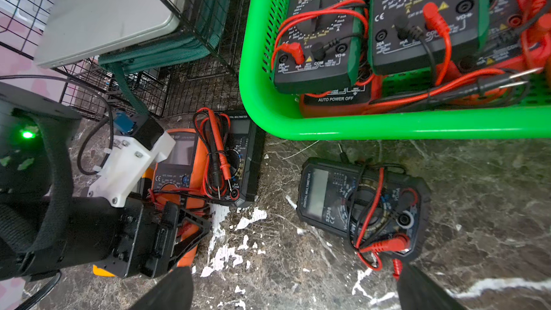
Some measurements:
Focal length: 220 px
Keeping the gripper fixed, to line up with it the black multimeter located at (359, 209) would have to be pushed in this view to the left.
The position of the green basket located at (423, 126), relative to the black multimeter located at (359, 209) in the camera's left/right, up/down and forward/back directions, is 1.0 inches to the right, 2.4 inches up and 2.1 inches back.
